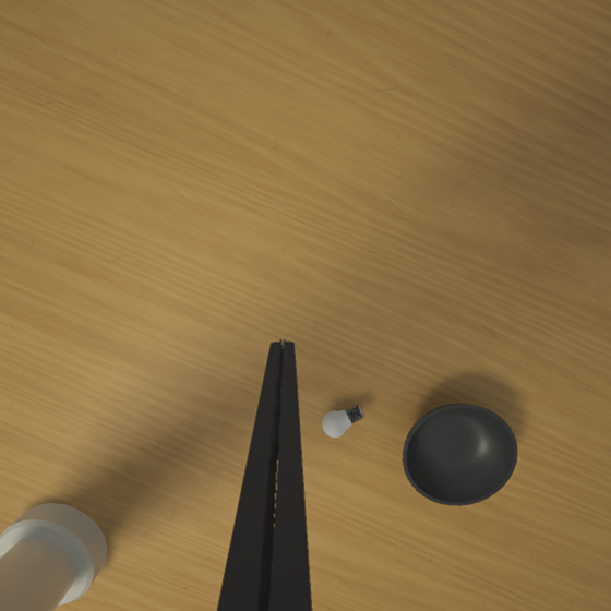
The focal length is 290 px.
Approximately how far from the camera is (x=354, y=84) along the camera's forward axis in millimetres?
203

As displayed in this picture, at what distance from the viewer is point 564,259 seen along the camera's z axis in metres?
0.217

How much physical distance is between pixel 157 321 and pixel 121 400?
7.9 cm

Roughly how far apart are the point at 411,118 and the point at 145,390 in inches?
11.56

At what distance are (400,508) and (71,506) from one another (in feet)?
0.979

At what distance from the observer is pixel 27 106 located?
0.214m

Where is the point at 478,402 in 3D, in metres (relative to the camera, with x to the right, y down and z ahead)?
(0.140, 0.078, 0.238)

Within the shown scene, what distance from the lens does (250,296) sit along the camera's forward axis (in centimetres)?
23.1

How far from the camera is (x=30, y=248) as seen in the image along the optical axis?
23.1cm

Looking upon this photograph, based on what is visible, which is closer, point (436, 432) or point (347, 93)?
point (347, 93)

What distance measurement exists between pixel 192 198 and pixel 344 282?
0.428 ft

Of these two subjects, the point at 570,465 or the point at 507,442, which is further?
the point at 570,465

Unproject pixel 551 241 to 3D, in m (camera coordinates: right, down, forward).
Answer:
(0.180, -0.047, 0.216)

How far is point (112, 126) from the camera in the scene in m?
0.214

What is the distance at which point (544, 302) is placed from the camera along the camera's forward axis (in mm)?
223

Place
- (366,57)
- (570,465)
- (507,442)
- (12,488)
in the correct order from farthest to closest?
1. (12,488)
2. (570,465)
3. (507,442)
4. (366,57)

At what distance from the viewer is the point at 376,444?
248 mm
